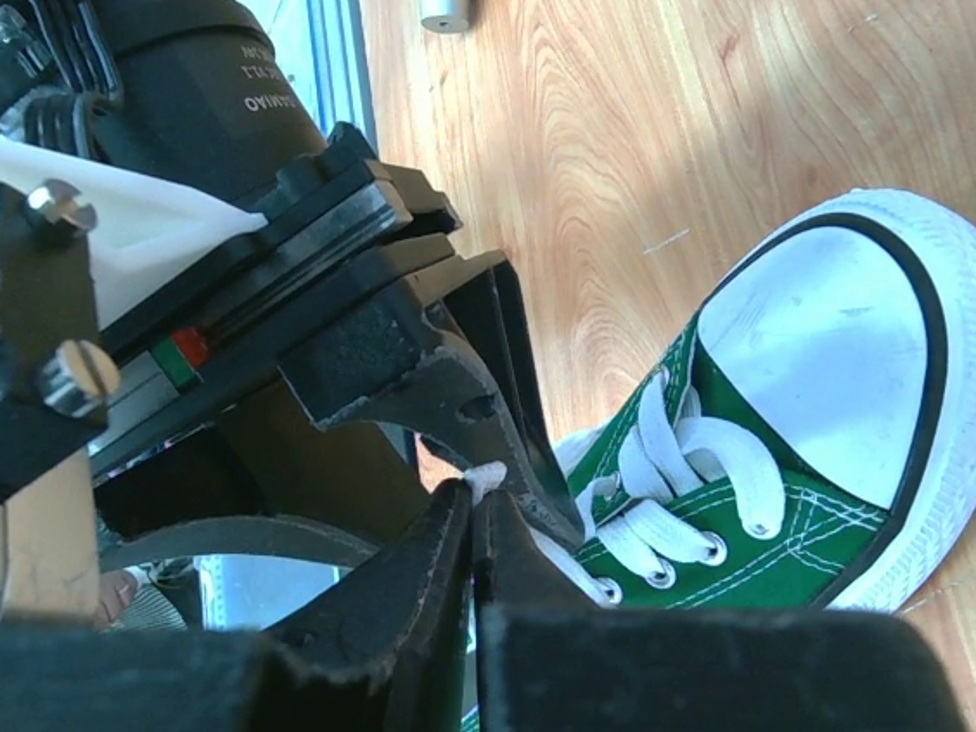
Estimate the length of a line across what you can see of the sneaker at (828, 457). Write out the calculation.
Physical size ≈ 8.4 cm
Opposite edges: (690, 322), (937, 564)
Size in the image = √((937 − 690)² + (564 − 322)²) = 346 px
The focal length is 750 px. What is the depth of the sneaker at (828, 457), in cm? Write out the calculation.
Depth = focal length × physical size / size in the image = 750 × 8.4 / 346 = 18.2 cm
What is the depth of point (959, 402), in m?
0.15
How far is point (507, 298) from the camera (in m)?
0.19
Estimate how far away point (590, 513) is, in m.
0.22
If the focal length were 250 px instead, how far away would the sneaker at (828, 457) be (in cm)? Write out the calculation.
Depth = focal length × physical size / size in the image = 250 × 8.4 / 346 = 6.1 cm
